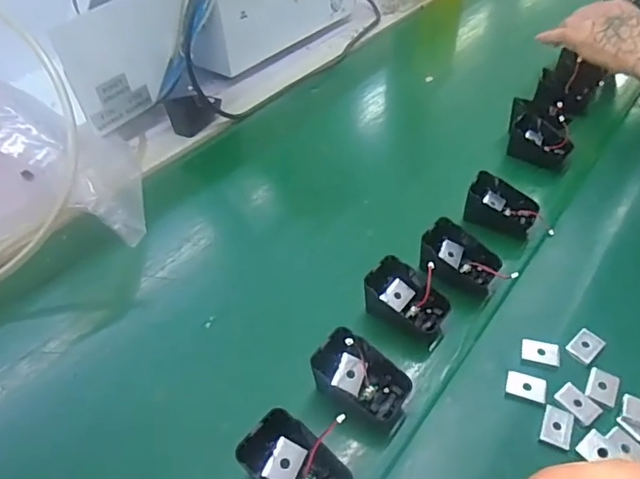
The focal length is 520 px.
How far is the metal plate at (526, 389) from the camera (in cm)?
38.1
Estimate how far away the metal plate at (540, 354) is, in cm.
40.1
